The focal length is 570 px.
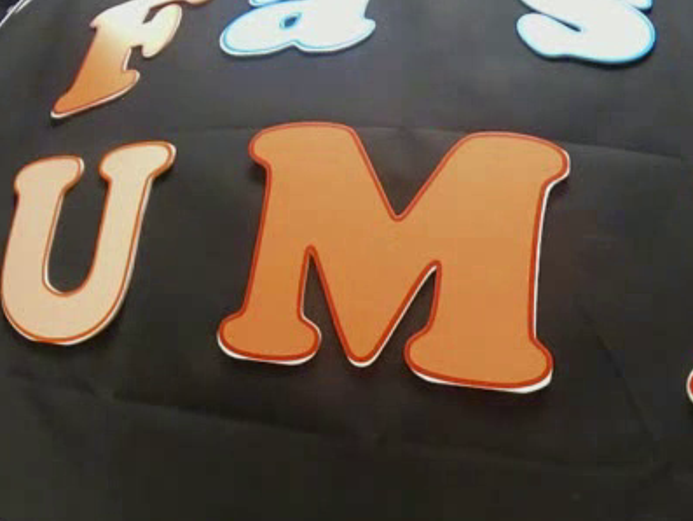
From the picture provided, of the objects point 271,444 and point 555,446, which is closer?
point 555,446

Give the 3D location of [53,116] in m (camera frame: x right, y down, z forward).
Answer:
(-0.484, -0.299, 0.819)

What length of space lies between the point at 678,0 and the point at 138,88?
79.7 centimetres

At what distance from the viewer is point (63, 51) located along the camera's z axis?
2.852 feet

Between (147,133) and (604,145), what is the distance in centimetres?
59.2

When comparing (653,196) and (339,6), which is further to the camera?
(339,6)

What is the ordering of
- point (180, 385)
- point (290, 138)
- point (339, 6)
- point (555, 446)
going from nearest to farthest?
point (555, 446) → point (180, 385) → point (290, 138) → point (339, 6)

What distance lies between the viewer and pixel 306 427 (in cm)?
56.4

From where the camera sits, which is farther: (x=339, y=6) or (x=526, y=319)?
(x=339, y=6)

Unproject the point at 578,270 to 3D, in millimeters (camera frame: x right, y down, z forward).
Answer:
(236, 3, 535)

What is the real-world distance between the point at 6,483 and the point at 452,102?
83.0 cm

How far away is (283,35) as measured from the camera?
75.4 cm

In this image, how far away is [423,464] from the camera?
524mm

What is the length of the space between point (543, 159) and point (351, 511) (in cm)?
48.0

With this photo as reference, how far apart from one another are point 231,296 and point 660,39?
0.666 m

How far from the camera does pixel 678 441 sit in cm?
46.2

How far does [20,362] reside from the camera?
26.77 inches

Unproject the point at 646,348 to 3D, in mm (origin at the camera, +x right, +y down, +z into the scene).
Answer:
(302, 88, 496)

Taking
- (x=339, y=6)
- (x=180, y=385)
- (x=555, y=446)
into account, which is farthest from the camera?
(x=339, y=6)

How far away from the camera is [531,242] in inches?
21.77

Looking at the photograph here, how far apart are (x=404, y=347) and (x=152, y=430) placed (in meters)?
0.321

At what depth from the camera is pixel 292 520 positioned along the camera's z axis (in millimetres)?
540

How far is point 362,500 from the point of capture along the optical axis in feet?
1.738
